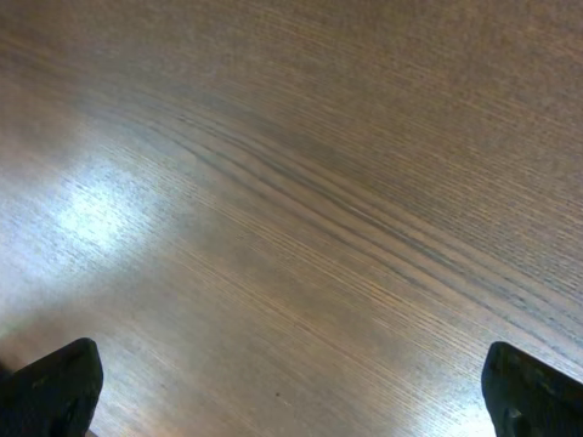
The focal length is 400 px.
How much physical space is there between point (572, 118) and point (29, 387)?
24.0cm

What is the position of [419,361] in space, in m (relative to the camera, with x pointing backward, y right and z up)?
(-0.247, 0.080, -0.090)

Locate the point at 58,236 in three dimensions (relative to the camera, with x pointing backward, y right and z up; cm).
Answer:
(-35.1, -20.9, -1.6)

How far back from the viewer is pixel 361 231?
0.25m

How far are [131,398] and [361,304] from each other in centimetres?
23.9

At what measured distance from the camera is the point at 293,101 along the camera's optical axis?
0.25 metres

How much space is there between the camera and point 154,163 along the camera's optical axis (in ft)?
0.97

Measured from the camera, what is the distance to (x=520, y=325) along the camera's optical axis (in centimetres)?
22.1

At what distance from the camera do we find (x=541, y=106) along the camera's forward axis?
200 mm

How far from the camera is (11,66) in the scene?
33.6 cm

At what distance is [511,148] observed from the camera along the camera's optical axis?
8.19 inches

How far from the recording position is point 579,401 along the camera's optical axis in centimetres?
6.6

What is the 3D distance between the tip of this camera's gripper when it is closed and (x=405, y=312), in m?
0.17

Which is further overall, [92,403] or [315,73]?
[315,73]

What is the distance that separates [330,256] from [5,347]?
0.38 meters

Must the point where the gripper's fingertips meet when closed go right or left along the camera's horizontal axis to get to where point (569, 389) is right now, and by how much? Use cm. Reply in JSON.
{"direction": "right", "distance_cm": 4.9}

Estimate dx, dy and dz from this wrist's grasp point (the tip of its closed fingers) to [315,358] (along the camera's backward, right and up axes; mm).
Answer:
(-180, 17, -63)

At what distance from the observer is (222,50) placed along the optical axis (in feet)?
0.85

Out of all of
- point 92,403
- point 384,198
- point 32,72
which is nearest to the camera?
point 92,403

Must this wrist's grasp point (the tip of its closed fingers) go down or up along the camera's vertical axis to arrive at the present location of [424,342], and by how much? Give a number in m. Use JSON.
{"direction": "down", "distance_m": 0.043}

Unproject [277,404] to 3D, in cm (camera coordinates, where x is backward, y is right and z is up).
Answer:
(-29.4, -1.0, -13.9)

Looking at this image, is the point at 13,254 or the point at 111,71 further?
the point at 13,254

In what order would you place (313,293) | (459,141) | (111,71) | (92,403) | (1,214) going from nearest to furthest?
(92,403)
(459,141)
(313,293)
(111,71)
(1,214)

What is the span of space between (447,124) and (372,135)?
0.04 meters

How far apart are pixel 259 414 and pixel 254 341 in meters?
0.06

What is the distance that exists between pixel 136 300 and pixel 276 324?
12.8cm

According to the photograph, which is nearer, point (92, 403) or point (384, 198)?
point (92, 403)
